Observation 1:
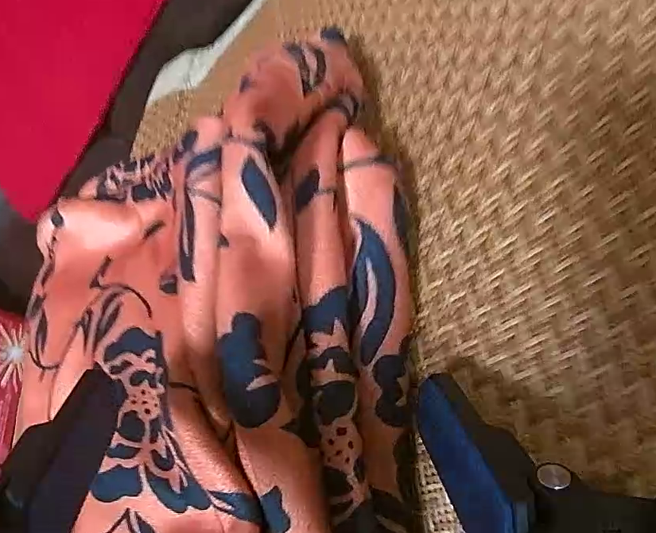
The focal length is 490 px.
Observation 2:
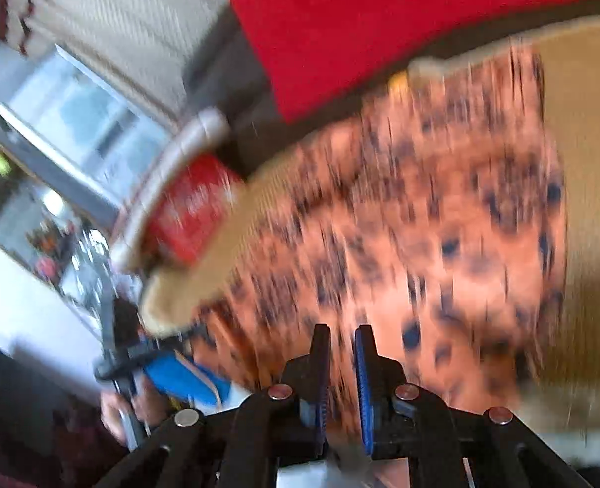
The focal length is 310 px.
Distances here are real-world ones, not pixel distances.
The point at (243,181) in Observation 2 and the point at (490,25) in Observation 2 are 755 millimeters apart.
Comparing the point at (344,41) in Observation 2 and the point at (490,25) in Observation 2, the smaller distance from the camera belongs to the point at (490,25) in Observation 2.
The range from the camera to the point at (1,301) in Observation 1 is 772 millimeters.
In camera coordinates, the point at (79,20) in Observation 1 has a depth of 368 millimeters.
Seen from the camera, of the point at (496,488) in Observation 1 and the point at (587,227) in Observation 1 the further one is the point at (587,227) in Observation 1.
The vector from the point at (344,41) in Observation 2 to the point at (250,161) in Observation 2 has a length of 446 millimeters.
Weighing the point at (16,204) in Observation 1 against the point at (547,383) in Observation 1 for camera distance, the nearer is the point at (547,383) in Observation 1.
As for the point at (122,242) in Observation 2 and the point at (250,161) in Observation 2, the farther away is the point at (250,161) in Observation 2.
